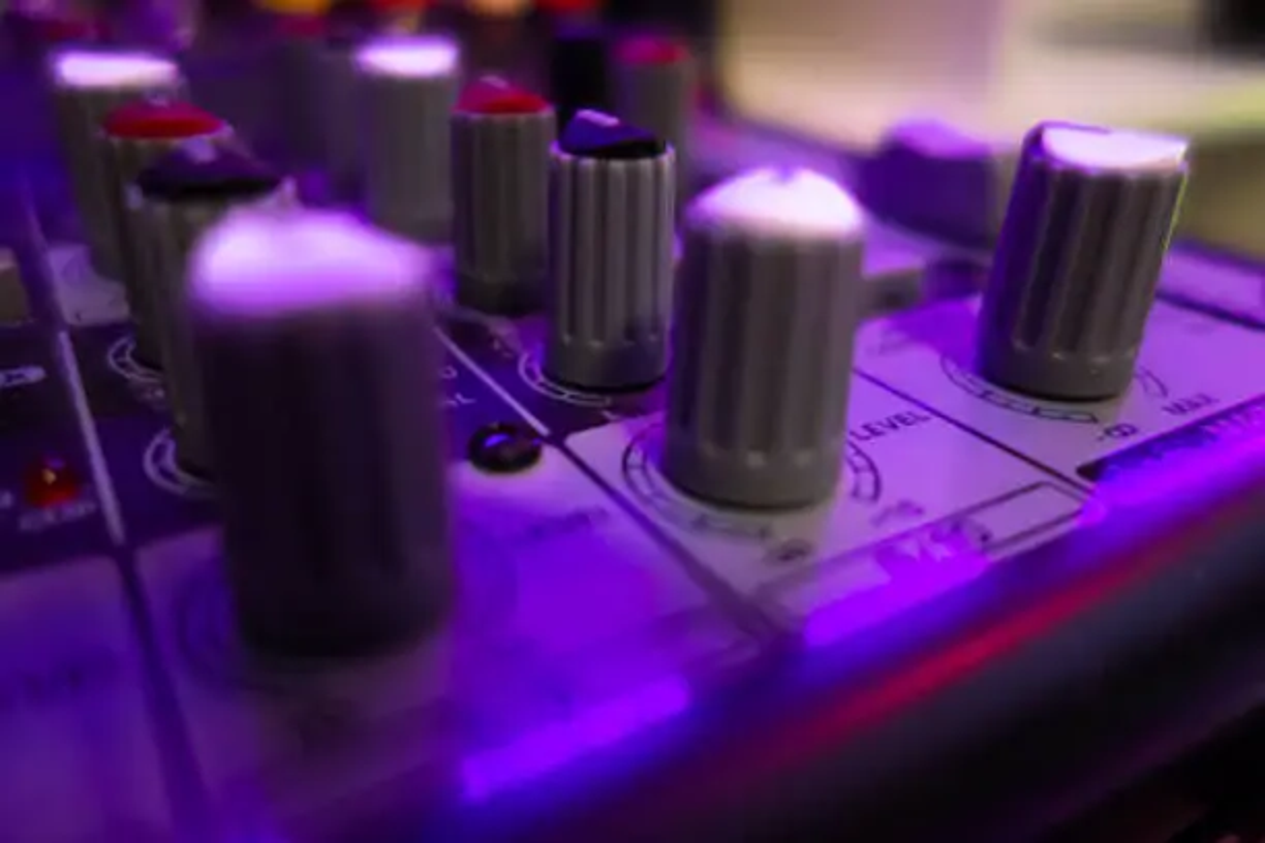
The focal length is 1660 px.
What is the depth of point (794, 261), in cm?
6.7
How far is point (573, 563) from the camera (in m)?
0.070
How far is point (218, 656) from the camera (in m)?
0.064
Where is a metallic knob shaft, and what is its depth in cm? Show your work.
Pixel: (323, 428)
Edges: (294, 209), (356, 651)
Span in the image = √((356 - 294)² + (651 - 209)²) = 446 px
Physical span ≈ 1.6 cm
Depth = focal length · physical span / span in the image = 1660 · 1.6 / 446 = 6.0 cm
